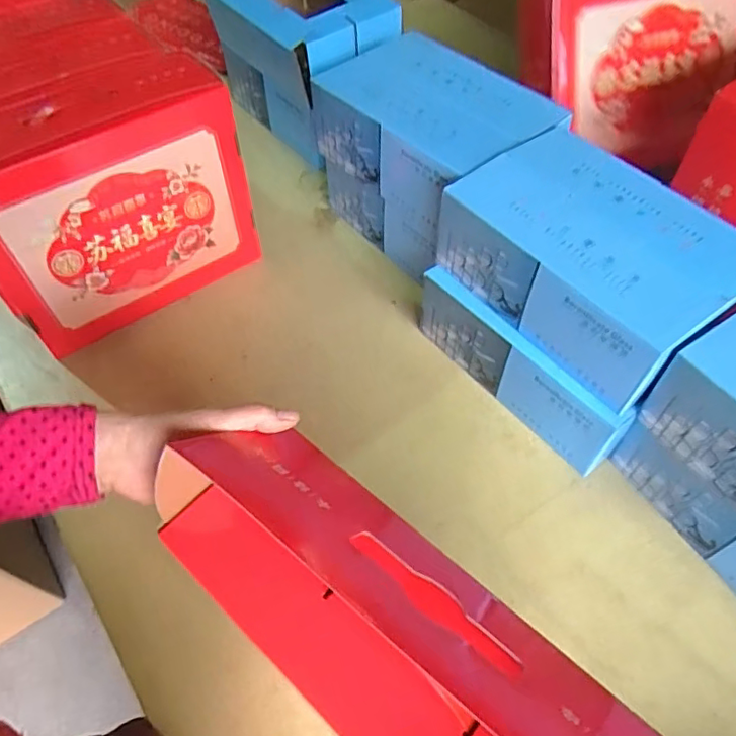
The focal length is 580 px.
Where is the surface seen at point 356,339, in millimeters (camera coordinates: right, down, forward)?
(-15, -38, 799)

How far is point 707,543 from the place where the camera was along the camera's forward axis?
61.4cm

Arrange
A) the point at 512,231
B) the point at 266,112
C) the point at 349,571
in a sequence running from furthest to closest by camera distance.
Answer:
the point at 266,112 > the point at 512,231 > the point at 349,571

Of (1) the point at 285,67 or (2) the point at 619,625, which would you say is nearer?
(2) the point at 619,625

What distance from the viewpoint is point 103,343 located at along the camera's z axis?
2.617ft

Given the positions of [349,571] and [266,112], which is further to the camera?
[266,112]

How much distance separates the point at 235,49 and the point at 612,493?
2.947 ft

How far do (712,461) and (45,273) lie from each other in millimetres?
758

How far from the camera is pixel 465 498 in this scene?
0.682 metres

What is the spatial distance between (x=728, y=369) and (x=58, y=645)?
4.327 feet

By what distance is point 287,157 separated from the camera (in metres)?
1.073

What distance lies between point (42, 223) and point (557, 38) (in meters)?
0.719

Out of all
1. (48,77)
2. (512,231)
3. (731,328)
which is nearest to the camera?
(731,328)

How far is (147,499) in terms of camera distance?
0.394m

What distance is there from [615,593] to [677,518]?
0.362 feet

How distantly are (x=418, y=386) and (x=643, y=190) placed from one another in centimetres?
34.3

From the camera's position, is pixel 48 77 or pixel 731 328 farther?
pixel 48 77

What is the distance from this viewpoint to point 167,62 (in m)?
0.699

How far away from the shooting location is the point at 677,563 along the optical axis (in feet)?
2.069

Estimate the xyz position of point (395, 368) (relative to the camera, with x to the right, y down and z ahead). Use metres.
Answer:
(0.037, 0.001, 0.784)

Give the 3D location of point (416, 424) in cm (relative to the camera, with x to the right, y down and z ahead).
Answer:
(6.2, 7.3, 74.0)

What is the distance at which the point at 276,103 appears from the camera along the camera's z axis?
39.85 inches

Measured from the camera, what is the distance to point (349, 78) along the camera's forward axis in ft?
2.602
